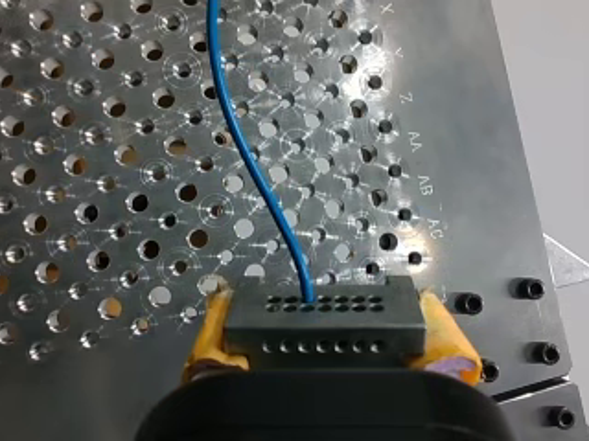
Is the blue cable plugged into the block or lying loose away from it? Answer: The blue cable is plugged into the block.
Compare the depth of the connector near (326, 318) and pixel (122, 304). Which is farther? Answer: pixel (122, 304)
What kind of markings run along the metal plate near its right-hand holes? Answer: Engraved letters, such as X, Y and Z
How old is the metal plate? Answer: Can't tell from the photo
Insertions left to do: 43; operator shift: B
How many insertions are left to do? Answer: There are 43 insertions left to do.
